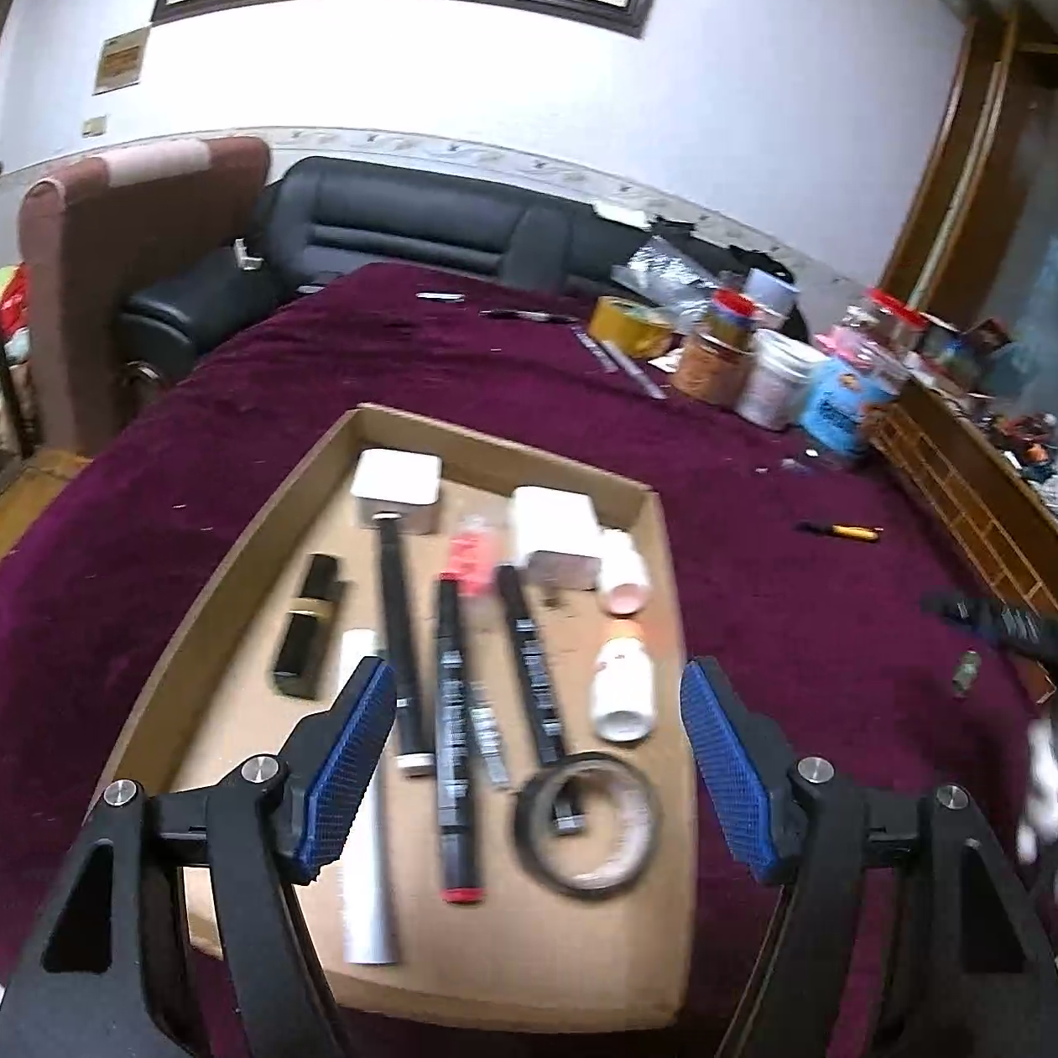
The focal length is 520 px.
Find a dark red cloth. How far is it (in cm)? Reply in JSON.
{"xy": [817, 628], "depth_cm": 33.0}
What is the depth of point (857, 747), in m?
0.26
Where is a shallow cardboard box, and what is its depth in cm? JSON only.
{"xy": [533, 957], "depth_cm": 14.2}
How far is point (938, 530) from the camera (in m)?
0.49
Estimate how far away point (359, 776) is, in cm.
8.7
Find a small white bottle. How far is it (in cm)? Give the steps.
Pixel: (622, 685)
Edge pixels: (592, 681), (654, 681)
Span in the image = 654 - 592 = 62 px
Actual span ≈ 2.8 cm
Depth = focal length × actual span / span in the image = 520 × 2.8 / 62 = 23.5 cm
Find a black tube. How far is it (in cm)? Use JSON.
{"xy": [416, 742], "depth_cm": 18.5}
